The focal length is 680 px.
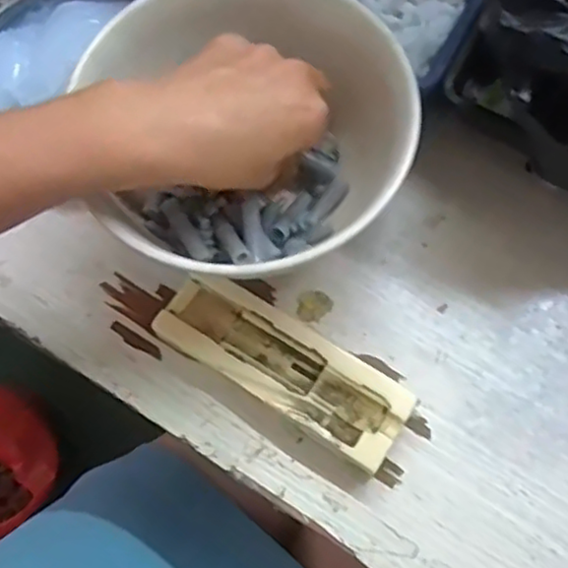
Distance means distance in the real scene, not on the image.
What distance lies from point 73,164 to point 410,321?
0.650 feet

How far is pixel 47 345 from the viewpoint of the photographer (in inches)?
15.06

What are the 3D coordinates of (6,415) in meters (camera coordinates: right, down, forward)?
(-0.382, 0.182, 0.946)

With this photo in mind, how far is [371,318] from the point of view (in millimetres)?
382

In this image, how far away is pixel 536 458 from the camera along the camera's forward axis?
34.5 centimetres

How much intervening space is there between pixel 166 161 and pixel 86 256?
0.128m

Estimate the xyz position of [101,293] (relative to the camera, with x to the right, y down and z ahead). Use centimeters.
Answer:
(-10.4, 0.6, 39.1)

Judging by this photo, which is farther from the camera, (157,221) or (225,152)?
(157,221)

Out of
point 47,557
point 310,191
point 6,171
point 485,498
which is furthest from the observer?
point 47,557

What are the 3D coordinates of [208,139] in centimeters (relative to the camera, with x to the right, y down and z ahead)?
(-3.2, -6.2, 29.2)

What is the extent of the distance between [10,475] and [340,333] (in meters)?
0.686

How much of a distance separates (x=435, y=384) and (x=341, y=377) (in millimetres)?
56

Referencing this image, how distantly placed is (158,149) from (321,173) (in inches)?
4.80

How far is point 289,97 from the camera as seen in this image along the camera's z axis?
30.8 centimetres

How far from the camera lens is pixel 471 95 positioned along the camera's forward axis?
0.373 m

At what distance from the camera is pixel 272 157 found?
12.32 inches

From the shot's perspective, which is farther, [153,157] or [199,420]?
[199,420]

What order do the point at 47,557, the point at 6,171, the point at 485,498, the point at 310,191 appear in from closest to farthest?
the point at 6,171 < the point at 485,498 < the point at 310,191 < the point at 47,557

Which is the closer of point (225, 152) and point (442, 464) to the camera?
point (225, 152)

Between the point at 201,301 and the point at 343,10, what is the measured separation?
0.545ft

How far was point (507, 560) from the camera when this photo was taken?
330 mm

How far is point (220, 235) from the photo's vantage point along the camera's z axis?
350 mm

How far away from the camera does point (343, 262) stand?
1.282 ft
